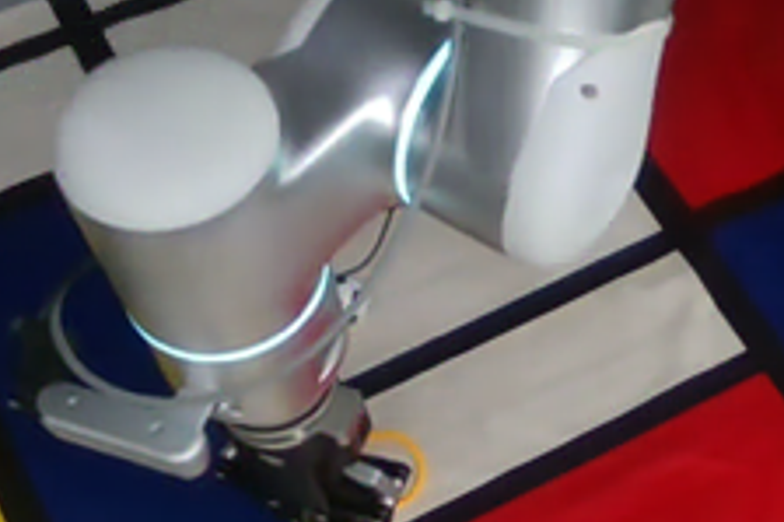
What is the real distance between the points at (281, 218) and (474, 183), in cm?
8.5
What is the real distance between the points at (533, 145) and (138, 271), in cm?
17.9
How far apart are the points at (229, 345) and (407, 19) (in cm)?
17.1
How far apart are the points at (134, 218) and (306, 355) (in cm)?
15.5
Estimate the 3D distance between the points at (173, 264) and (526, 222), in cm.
15.3
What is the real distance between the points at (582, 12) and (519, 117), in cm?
5.3
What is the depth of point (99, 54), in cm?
65.1
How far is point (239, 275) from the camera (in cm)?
71.0
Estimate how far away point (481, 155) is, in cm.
70.5
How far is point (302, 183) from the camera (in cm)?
70.0
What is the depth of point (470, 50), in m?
0.699
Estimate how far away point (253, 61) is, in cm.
66.2
